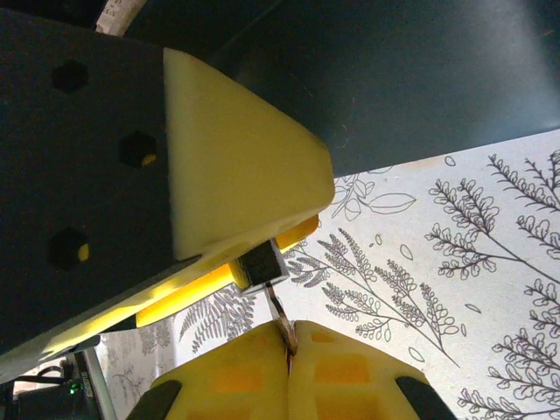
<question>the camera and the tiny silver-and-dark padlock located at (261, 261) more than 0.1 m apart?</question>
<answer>No</answer>
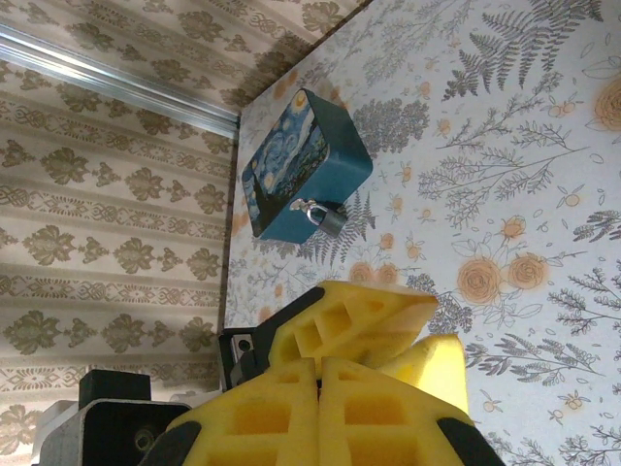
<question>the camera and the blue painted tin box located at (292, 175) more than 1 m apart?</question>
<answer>No</answer>
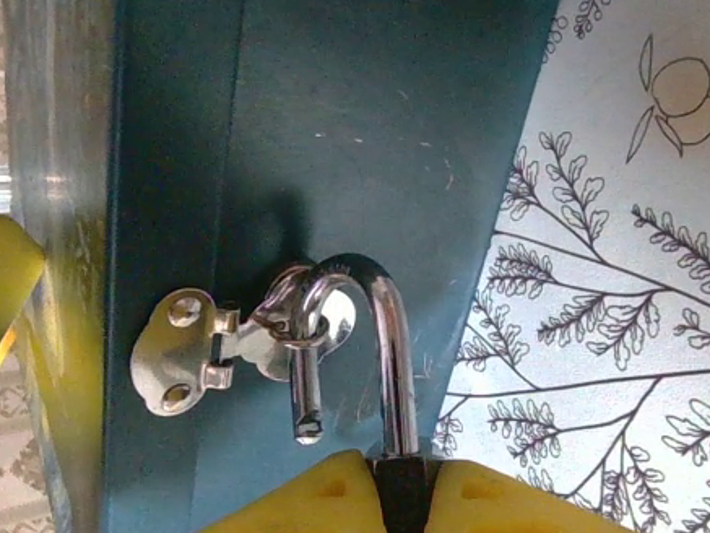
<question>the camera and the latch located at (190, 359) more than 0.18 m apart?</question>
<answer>No</answer>
